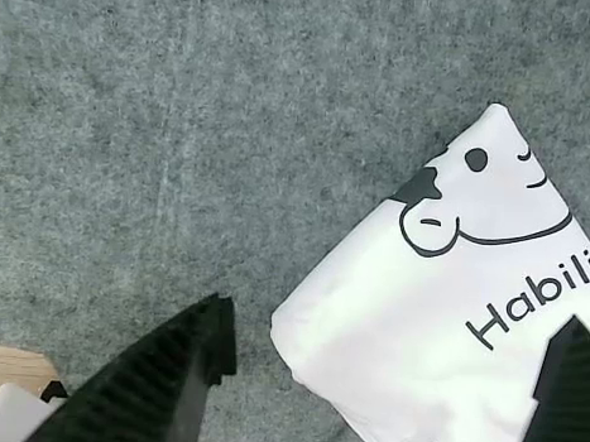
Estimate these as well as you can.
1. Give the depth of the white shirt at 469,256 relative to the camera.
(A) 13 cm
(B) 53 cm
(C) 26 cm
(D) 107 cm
(C) 26 cm
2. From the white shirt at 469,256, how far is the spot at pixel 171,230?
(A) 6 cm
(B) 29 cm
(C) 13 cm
(C) 13 cm
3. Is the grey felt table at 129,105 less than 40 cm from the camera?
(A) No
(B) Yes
(B) Yes
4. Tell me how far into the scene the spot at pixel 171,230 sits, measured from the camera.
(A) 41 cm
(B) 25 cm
(B) 25 cm
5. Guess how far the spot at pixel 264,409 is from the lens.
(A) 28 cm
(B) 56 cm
(A) 28 cm
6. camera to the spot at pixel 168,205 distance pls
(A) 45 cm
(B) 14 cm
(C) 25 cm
(C) 25 cm
